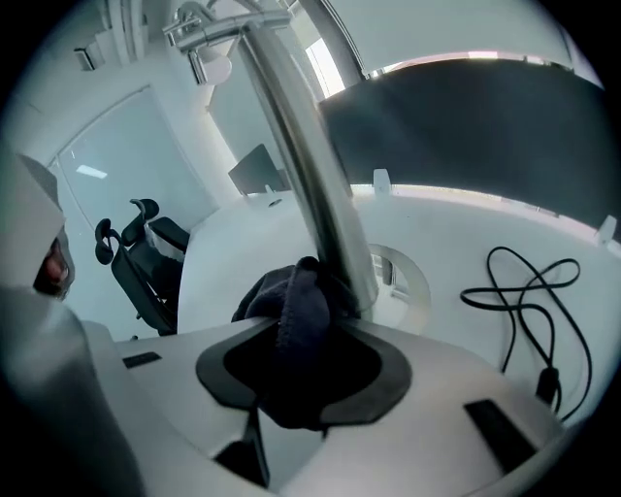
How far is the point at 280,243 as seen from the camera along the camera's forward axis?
35.3cm

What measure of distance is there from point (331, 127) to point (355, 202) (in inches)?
8.28

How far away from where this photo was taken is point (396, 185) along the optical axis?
0.320 m

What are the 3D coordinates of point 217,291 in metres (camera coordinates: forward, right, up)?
(0.295, -0.209, -0.106)

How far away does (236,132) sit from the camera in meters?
0.966

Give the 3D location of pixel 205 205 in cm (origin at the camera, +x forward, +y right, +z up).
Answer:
(132.5, -109.6, 42.2)

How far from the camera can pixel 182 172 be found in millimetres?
1101

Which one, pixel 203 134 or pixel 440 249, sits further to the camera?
pixel 203 134

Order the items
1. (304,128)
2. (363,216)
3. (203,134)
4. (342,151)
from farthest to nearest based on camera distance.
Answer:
(203,134) → (342,151) → (363,216) → (304,128)

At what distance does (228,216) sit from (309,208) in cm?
94.5

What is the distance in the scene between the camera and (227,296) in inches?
10.57

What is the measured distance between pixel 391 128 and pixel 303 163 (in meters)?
0.297

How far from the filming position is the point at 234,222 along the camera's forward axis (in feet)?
2.254

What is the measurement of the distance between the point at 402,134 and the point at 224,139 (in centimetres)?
168.2

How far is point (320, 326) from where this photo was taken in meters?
0.087

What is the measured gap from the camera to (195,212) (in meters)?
1.281

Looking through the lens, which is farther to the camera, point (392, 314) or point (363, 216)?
point (363, 216)

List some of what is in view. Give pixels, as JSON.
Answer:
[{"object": "dark crumpled cloth", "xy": [290, 321]}]
